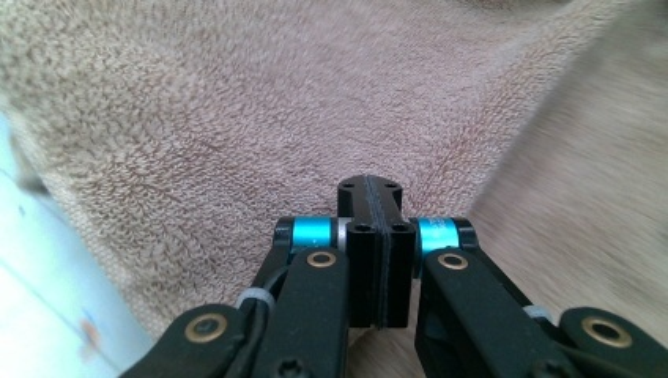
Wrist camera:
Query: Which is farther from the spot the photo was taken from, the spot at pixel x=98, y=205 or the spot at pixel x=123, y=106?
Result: the spot at pixel x=123, y=106
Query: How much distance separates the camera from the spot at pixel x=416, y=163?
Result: 0.139 metres
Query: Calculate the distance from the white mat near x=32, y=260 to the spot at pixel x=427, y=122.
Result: 0.159 metres
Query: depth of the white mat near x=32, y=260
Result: 0.110 metres
